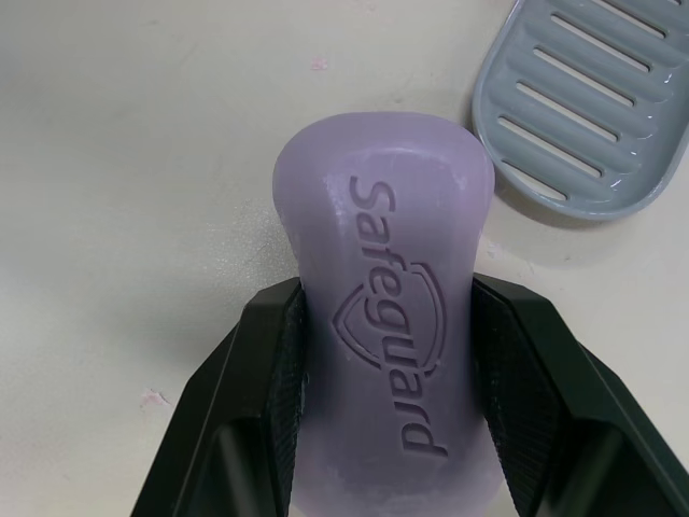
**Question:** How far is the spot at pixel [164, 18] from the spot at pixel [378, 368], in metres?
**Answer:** 0.115 m

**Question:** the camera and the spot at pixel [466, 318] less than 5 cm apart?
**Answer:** nope

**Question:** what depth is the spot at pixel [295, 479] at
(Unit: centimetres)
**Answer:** 8.3 cm

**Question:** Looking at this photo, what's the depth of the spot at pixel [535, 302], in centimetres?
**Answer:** 7.3 cm

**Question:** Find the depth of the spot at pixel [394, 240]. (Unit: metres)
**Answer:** 0.082 m

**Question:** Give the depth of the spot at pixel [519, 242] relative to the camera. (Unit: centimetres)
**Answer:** 11.5 cm

